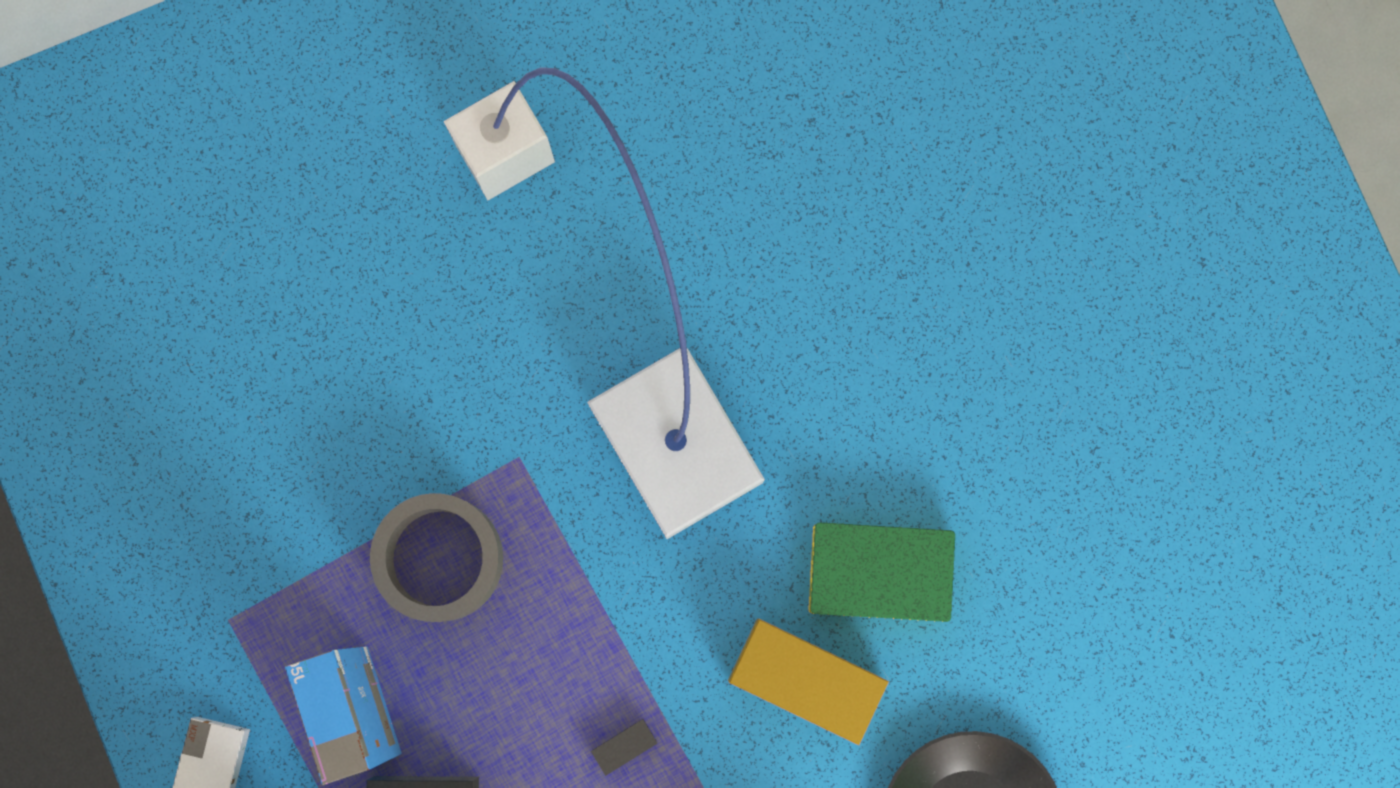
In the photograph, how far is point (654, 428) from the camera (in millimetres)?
1737

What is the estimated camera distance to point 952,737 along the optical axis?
1743 millimetres

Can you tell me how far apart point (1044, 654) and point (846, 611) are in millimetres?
167

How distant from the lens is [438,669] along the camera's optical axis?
176.9cm

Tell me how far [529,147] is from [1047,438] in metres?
0.476

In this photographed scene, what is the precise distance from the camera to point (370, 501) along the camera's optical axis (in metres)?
1.782

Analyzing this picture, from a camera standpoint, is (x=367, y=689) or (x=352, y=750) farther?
(x=367, y=689)

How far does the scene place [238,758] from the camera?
5.721 feet

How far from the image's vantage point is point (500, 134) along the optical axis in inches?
67.16

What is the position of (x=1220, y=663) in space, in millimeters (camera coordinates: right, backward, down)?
(416, -1772, 215)

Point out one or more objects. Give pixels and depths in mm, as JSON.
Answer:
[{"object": "sponge", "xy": [882, 572], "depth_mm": 1746}]

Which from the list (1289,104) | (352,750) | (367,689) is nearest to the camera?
(352,750)

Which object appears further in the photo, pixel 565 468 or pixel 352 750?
pixel 565 468

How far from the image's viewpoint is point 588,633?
5.813 feet

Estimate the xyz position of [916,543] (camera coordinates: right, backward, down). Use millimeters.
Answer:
(171, -1748, 118)

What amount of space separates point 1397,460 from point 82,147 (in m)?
1.097

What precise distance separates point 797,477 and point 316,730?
44.0 cm

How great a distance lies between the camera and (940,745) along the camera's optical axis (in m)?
1.745
